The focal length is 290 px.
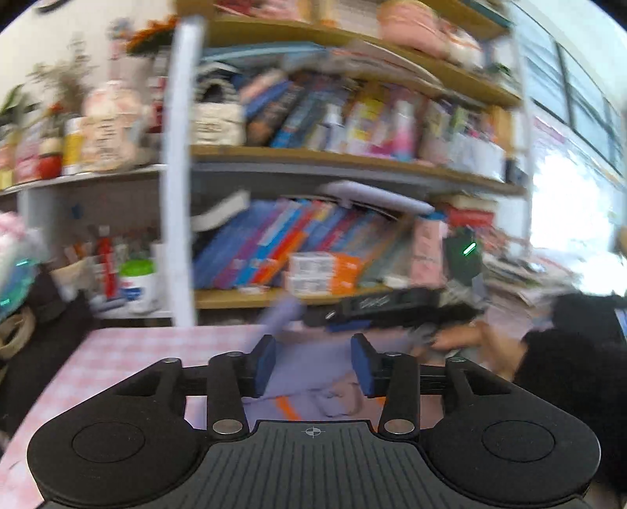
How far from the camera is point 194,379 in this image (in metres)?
0.085

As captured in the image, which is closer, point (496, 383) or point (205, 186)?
point (496, 383)

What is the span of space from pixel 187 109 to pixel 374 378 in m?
0.518

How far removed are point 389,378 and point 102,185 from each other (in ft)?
2.872

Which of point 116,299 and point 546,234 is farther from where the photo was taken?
point 546,234

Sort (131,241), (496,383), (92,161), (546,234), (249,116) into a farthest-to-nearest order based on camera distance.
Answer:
(546,234) > (131,241) > (249,116) > (92,161) > (496,383)

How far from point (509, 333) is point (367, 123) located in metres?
0.551

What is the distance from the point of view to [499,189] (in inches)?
28.35

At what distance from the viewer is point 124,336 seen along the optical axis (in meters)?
0.433

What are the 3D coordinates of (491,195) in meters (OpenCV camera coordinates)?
(0.557, -0.235, 0.777)

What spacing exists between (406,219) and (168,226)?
0.517 m

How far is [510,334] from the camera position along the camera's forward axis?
0.484 meters

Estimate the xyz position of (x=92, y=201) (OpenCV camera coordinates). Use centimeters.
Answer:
(-63.4, -19.5, 63.9)

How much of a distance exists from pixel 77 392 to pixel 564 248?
2.110 metres

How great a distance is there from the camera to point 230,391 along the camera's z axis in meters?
0.074

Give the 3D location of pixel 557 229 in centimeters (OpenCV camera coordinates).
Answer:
(138.5, -23.2, 123.1)

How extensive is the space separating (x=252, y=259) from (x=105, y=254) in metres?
0.306

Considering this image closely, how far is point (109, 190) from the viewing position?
649 millimetres

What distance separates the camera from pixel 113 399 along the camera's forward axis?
0.059 meters

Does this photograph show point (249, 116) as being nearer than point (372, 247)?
Yes

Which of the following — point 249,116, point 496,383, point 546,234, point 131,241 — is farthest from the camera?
point 546,234

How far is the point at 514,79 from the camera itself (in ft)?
1.977

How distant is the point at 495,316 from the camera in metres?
0.584
